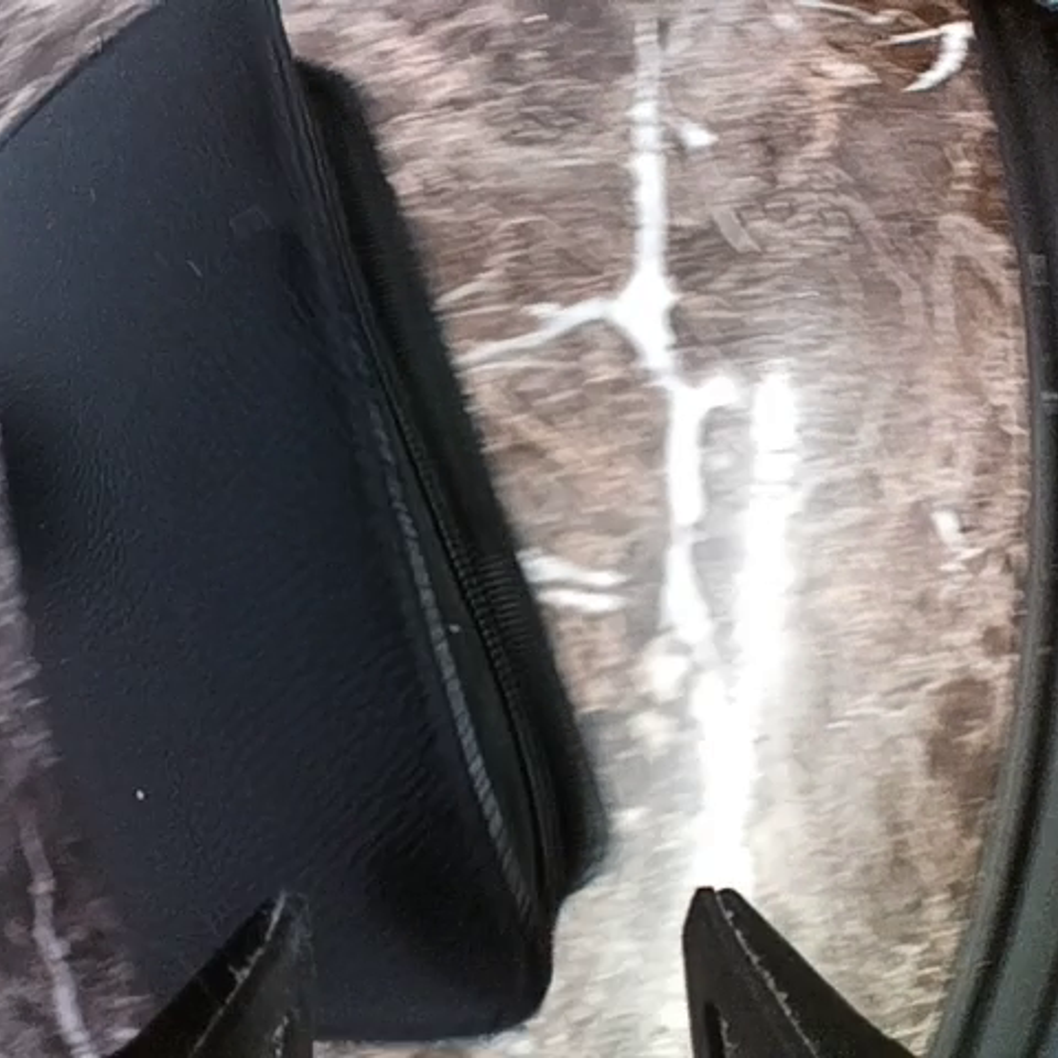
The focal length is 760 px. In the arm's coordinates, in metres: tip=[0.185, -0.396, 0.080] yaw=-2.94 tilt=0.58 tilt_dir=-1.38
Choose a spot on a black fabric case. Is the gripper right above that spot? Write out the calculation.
Black fabric case: pixel (305, 688)
Where the gripper would land: (499, 851)
Error right in the picture ≈ -0.037 m
Error up in the picture ≈ 0.032 m
Picture right, in the arm's axes = (cos(yaw), sin(yaw)) = (cos(-2.94), sin(-2.94)) = (-0.980, -0.200)
Picture up, in the arm's axes = (-sin(yaw), cos(yaw)) = (0.200, -0.980)
Move = error right · picture right + error up · picture up = -0.037 · (-0.980, -0.200) + 0.032 · (0.200, -0.980) = (0.043, -0.024) m
Target = tip + move = (0.185, -0.396) + (0.043, -0.024) = (0.228, -0.420) m
Distance to move = √(0.043² + (-0.024)²) = 0.049 m
Lined up (within 0.02 m)? 0.049 ≥ 0.02, so no
